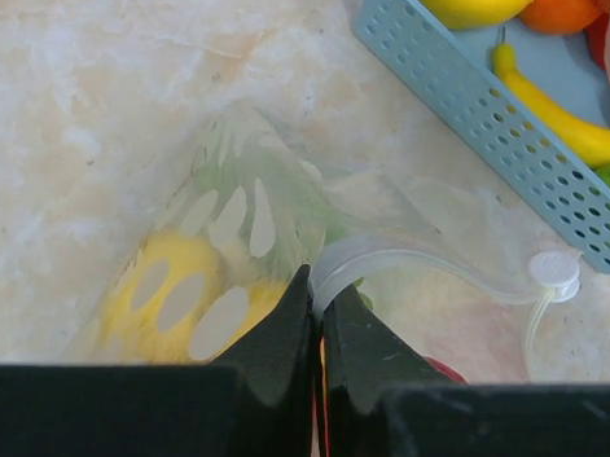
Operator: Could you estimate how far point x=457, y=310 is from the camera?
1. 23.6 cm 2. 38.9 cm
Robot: 2
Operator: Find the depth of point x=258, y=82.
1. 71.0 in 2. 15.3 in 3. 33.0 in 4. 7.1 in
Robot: 2
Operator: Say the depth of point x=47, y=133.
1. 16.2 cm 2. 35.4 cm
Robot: 2
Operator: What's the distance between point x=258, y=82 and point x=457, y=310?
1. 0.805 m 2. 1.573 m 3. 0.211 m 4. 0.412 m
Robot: 3
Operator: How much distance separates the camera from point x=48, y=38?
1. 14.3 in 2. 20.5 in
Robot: 1
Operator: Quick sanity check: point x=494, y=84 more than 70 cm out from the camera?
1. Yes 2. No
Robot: 2
